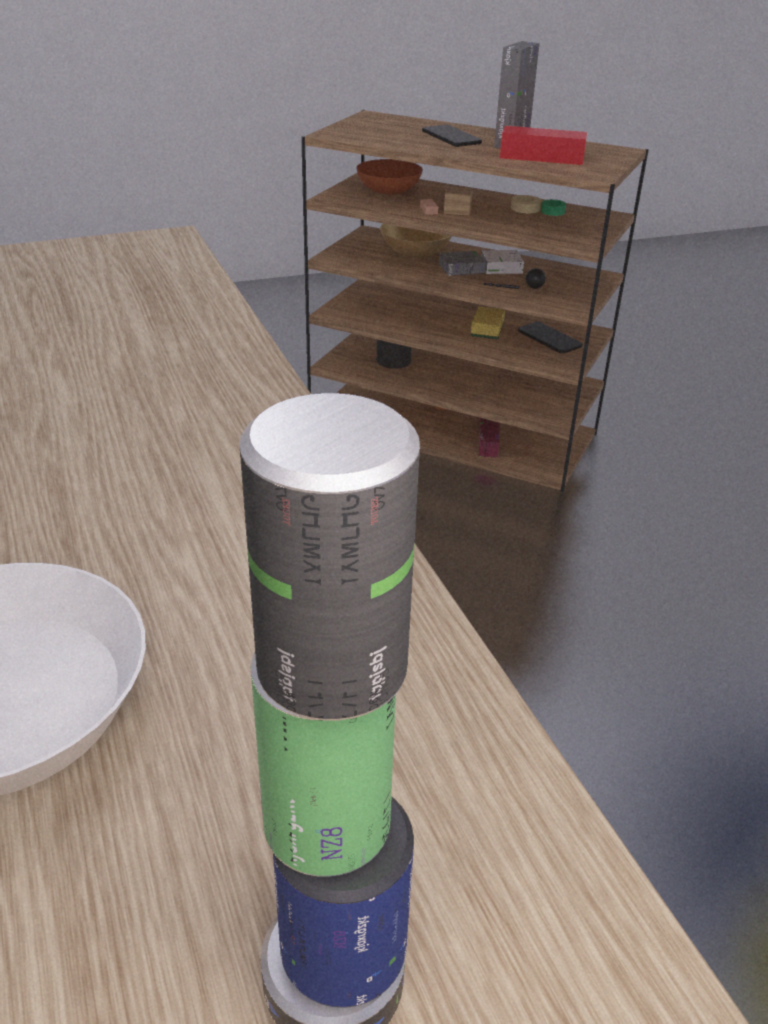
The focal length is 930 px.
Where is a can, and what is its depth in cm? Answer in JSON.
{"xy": [330, 551], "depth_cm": 33.2}
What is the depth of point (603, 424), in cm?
235.8
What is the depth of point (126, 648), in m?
0.77
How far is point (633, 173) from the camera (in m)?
3.32
